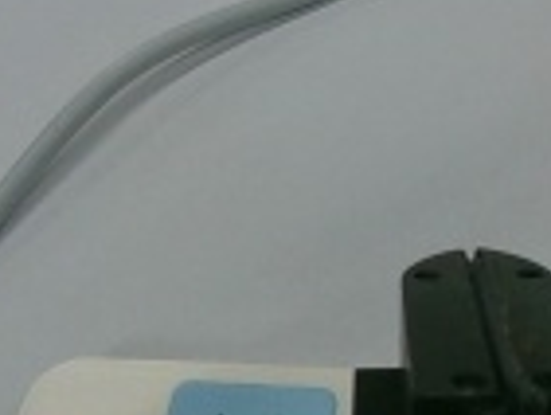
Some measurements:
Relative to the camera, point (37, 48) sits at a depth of 0.292 metres.
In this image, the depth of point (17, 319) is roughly 0.235 metres.
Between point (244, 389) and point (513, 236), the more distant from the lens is point (513, 236).
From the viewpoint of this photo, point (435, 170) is 0.226 metres away.
